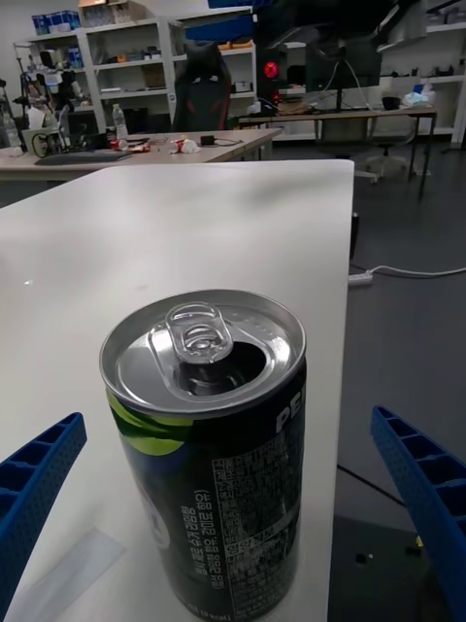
Question: What's the as-the-crow-flies distance from the can located at <210, 448> to the spot at <451, 259>?
Answer: approximately 2453 mm

Question: Which lies at the greater depth: the spot at <434, 381> or the can located at <210, 448>?
Answer: the spot at <434, 381>

Question: Please estimate how far the spot at <434, 381> lies from the spot at <182, 208>.
Answer: approximately 1158 mm

